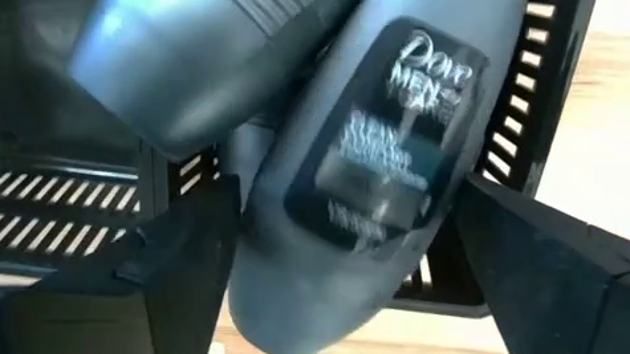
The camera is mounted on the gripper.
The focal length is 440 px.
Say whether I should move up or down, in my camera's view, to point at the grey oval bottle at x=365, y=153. Up.
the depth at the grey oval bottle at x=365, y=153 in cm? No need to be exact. Approximately 9 cm.
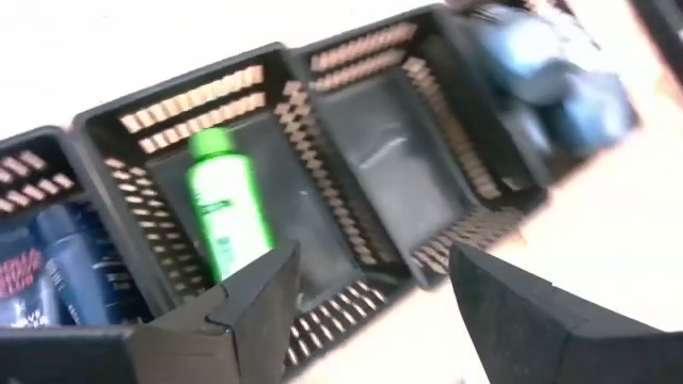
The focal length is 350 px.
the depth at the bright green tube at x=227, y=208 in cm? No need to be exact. Approximately 19 cm.
